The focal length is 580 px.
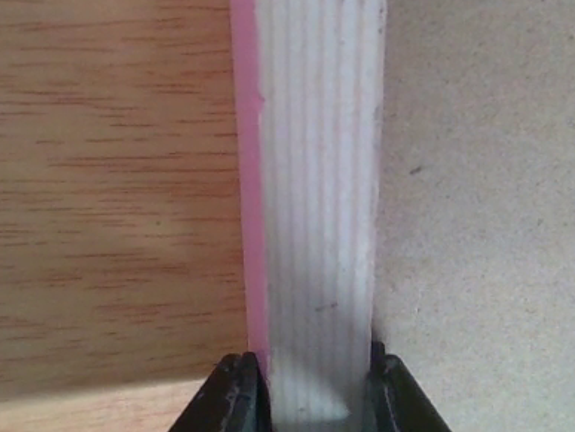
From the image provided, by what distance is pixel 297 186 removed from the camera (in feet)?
0.234

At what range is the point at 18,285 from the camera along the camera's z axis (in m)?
0.088

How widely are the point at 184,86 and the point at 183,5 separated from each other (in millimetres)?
11

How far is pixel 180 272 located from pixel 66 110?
0.099 ft

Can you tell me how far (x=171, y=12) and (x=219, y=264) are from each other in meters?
0.039

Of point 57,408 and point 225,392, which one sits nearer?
point 225,392

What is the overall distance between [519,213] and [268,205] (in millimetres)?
51

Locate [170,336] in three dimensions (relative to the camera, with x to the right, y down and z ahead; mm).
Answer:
(-19, 20, 98)

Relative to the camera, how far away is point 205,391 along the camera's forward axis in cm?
7.9

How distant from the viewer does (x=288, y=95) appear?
6.6 centimetres

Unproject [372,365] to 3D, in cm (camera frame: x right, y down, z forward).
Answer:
(1.2, 2.2, 8.5)

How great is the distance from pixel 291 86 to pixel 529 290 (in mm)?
66

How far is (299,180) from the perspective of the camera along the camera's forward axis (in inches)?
2.79

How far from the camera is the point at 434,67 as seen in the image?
0.087 meters

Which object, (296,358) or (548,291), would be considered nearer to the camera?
(296,358)

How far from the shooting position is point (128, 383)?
100 millimetres

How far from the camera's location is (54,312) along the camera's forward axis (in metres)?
0.091

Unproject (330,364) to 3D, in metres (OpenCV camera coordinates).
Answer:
(0.006, 0.021, 0.084)

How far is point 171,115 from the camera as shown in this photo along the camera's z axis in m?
0.082
